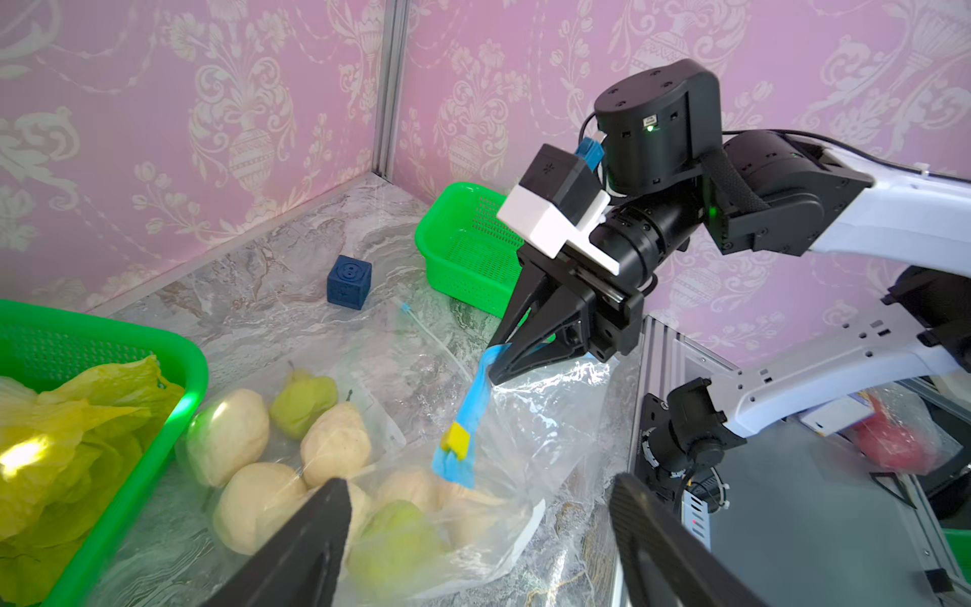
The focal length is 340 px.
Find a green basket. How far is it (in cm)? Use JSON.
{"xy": [467, 243], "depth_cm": 74.3}
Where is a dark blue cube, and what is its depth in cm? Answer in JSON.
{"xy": [349, 279], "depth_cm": 52.5}
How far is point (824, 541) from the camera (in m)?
0.534
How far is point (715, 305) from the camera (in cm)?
70.4
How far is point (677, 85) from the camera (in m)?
0.201
